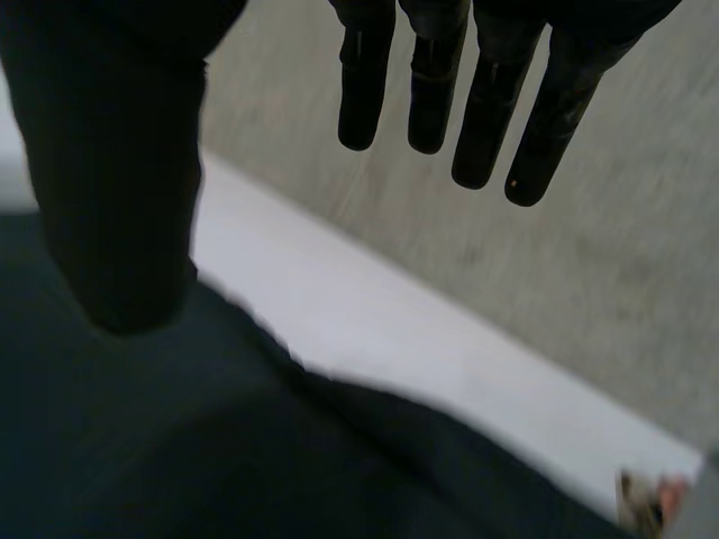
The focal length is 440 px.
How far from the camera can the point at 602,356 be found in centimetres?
57.8

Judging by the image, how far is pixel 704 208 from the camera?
50.7cm

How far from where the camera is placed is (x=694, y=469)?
0.496m

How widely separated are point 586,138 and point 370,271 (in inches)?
12.59

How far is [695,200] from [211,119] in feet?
2.360

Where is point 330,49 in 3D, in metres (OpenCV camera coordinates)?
(-0.037, -0.323, 0.659)

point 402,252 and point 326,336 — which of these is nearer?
point 326,336

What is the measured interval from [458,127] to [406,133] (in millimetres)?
76

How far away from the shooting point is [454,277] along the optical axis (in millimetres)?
642

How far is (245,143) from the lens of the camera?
2.462 ft

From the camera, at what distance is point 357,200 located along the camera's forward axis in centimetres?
68.4

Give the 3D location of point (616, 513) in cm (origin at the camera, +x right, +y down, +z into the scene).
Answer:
(20.9, 19.9, 35.1)

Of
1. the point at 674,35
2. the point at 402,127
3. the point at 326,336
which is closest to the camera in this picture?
the point at 326,336

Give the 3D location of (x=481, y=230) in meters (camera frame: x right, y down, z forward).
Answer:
(0.175, -0.049, 0.615)

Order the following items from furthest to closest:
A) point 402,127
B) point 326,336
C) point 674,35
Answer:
point 402,127
point 674,35
point 326,336

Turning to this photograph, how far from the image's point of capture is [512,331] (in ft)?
2.037

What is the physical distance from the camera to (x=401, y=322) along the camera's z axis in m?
0.500

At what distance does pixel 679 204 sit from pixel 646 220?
0.037 metres

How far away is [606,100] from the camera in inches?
20.79

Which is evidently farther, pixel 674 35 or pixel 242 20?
pixel 242 20

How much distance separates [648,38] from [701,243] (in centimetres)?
24.4

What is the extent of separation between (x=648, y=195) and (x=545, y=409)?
0.944ft
